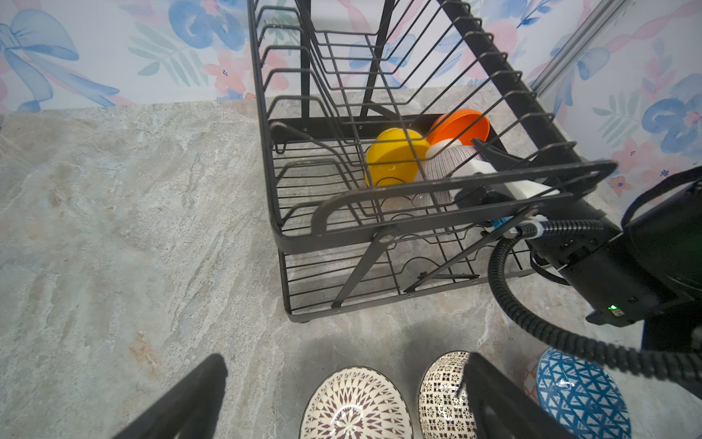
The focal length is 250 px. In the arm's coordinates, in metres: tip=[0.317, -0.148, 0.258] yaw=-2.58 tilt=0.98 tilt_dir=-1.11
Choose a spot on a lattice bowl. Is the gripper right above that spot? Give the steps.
Lattice bowl: pixel (355, 406)
Where the gripper would land: (313, 369)
Offset right in the picture ≈ 0.050 m
Offset up in the picture ≈ -0.036 m
Picture right, in the arm's axes = (cos(yaw), sin(yaw)) = (cos(-2.58), sin(-2.58)) = (-0.846, -0.533)
Picture up, in the arm's axes = (-sin(yaw), cos(yaw)) = (0.533, -0.846)
Move = offset right × picture right + offset up × picture up = 0.050 × (-0.846, -0.533) + (-0.036) × (0.533, -0.846) = (-0.061, 0.004) m
Goal = tip + move = (0.317, -0.148) + (-0.061, 0.004) = (0.256, -0.144) m
Distance to move = √((-0.061)² + 0.004²) = 0.061 m
Lined up (within 0.02 m)? 0.061 ≥ 0.02, so no
